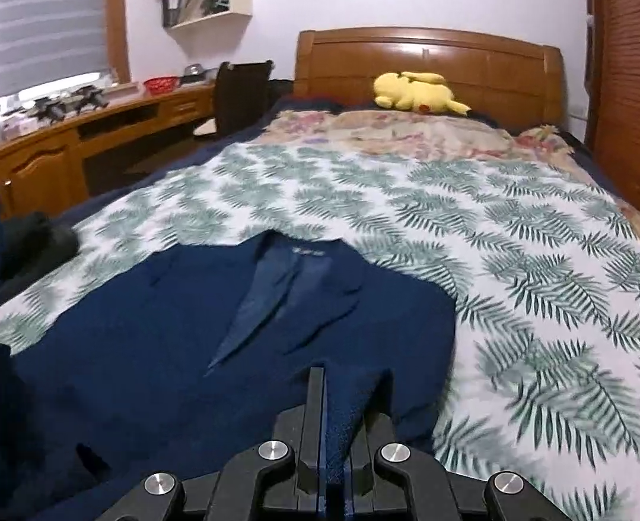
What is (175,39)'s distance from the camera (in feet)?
6.637

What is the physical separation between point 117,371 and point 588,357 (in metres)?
0.511

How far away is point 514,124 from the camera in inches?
61.26

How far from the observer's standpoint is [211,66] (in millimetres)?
2193

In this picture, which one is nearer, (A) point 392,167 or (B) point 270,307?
(B) point 270,307

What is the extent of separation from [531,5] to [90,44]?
95.13 inches

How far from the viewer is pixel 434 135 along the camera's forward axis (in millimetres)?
1378

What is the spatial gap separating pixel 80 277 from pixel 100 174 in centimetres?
113.0

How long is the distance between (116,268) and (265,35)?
201.8 cm

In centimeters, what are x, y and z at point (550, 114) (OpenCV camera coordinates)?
(117.8, -77.9, 151.0)

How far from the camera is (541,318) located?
15.47 inches

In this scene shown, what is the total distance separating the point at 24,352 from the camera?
323mm

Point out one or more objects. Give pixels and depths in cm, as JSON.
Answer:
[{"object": "leaf-print sheet", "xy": [518, 247], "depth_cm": 53.9}, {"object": "wooden desk", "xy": [91, 128], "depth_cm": 129.2}]

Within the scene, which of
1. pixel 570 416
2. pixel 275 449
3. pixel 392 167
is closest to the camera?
pixel 275 449

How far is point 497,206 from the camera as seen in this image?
2.223 ft

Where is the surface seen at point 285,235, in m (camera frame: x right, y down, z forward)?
(-0.056, -0.040, 0.579)

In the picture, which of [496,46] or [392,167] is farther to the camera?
[496,46]

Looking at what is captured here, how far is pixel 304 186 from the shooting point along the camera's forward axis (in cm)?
85.3
